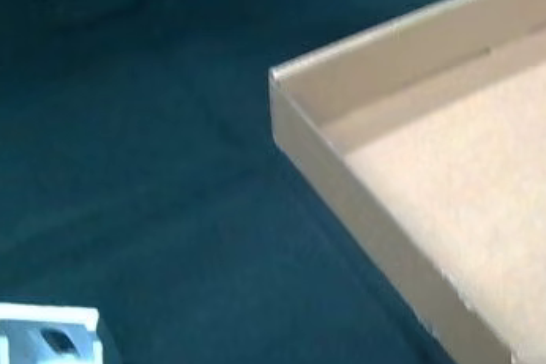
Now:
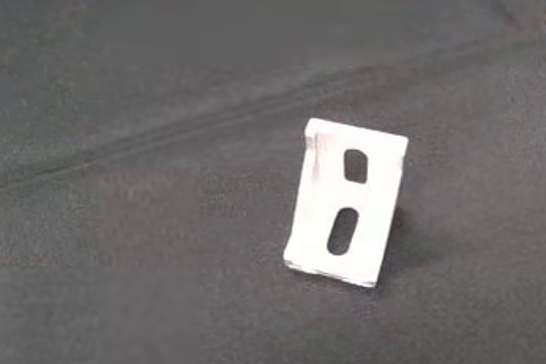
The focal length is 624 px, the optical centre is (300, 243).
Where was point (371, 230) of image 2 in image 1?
out of view
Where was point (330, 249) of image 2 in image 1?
out of view
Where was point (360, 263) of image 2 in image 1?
out of view
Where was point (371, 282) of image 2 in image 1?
out of view
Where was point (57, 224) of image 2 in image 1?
out of view
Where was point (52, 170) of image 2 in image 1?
out of view
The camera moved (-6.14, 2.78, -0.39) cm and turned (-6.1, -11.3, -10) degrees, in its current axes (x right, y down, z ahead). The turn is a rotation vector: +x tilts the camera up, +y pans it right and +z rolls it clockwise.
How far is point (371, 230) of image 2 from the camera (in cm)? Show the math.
Same point in image 1: out of view, so can't triangulate
Depth by eye ≈ 22.9 cm
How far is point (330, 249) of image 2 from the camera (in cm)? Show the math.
Same point in image 1: out of view, so can't triangulate
Depth by eye ≈ 23.5 cm
